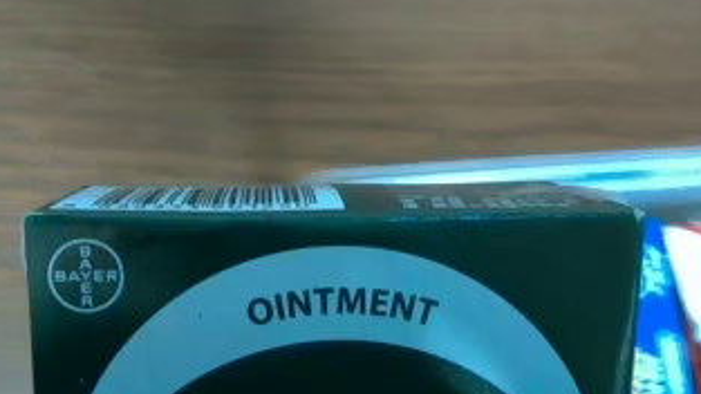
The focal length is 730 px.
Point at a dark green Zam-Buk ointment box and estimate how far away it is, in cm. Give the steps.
Location: (334, 352)
Opposite edges: (35, 380), (628, 377)
Apparent span = √((628 - 35)² + (380 - 377)²) = 593 px
Real span ≈ 5.9 cm
Distance from the camera = focal length · real span / apparent span = 730 · 5.9 / 593 = 7.3 cm
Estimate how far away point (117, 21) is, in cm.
32.8
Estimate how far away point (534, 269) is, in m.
0.072
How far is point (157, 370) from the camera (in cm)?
7.1
